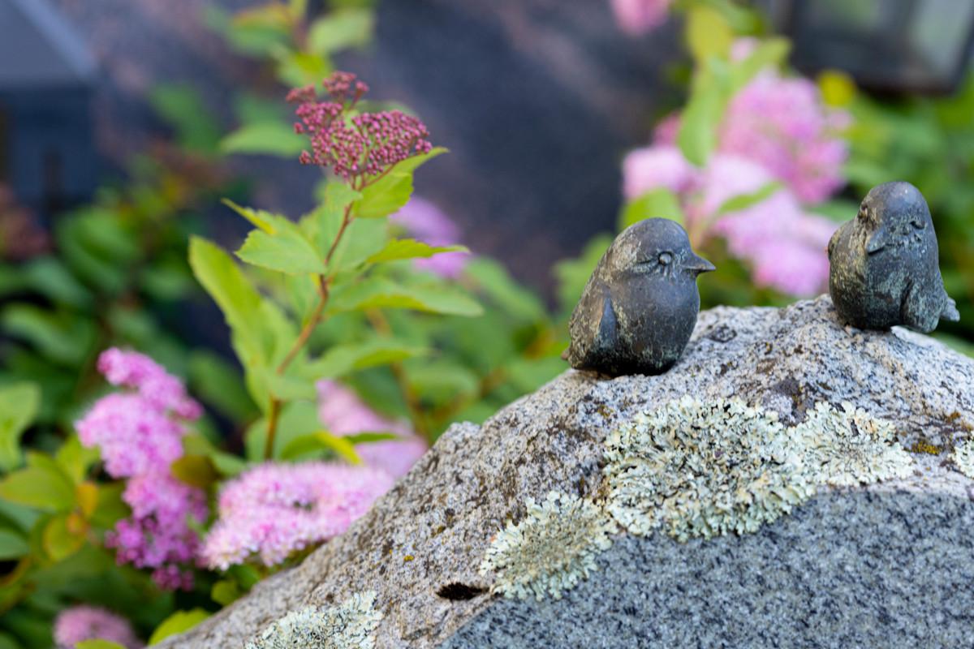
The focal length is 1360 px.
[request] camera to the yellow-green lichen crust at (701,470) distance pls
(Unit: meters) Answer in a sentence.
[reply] The photo places the yellow-green lichen crust at (701,470) at a depth of 0.425 m.
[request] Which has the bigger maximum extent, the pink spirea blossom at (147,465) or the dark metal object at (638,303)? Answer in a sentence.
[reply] When the pink spirea blossom at (147,465) is compared to the dark metal object at (638,303), the one with the greater longest dimension is the pink spirea blossom.
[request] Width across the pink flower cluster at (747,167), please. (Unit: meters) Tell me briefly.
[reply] The pink flower cluster at (747,167) measures 0.107 m across.
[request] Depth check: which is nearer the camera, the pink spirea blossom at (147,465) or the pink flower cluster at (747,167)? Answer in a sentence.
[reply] Of the pink flower cluster at (747,167) and the pink spirea blossom at (147,465), the one nearer the lens is the pink spirea blossom.
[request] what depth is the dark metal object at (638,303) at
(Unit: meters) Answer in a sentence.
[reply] In this image, the depth of the dark metal object at (638,303) is roughly 0.448 m.
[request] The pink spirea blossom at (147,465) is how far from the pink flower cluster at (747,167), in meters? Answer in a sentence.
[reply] The distance of the pink flower cluster at (747,167) from the pink spirea blossom at (147,465) is about 0.366 m.
